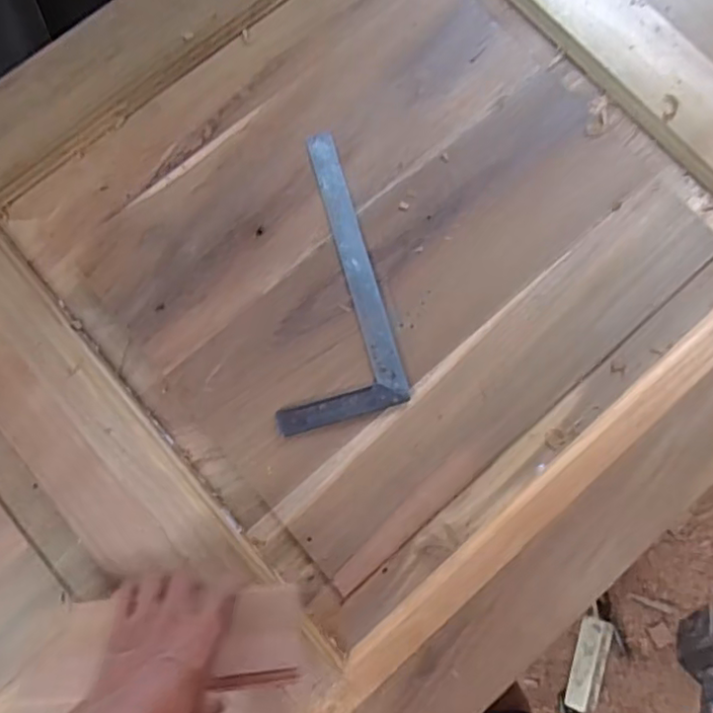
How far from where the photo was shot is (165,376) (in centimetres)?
62.8

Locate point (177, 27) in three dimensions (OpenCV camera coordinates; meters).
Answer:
(-0.196, -0.360, 0.690)

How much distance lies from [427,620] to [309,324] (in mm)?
302

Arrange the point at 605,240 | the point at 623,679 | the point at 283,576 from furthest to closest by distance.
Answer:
the point at 623,679 > the point at 605,240 > the point at 283,576

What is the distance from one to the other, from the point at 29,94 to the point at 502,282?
54.2 centimetres

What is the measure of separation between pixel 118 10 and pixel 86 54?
2.32 inches

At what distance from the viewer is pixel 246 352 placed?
0.632 m

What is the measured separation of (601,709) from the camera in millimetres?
1166

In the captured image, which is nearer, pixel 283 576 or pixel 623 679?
pixel 283 576

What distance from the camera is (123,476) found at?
59.7 cm

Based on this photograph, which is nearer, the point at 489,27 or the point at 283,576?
the point at 283,576

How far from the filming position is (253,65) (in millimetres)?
694

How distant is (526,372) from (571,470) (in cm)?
10.3

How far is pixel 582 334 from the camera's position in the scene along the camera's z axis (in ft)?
2.093

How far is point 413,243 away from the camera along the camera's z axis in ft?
2.133

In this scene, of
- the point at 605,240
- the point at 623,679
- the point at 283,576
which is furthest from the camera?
the point at 623,679

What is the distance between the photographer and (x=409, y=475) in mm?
610

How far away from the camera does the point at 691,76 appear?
674mm

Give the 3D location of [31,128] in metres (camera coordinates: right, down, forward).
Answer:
(-0.349, -0.244, 0.678)

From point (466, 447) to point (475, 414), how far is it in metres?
0.034

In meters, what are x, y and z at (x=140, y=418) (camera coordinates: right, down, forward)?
(-0.211, 0.060, 0.618)

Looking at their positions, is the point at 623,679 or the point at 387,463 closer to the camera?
the point at 387,463

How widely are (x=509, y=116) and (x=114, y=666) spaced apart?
62.9 centimetres
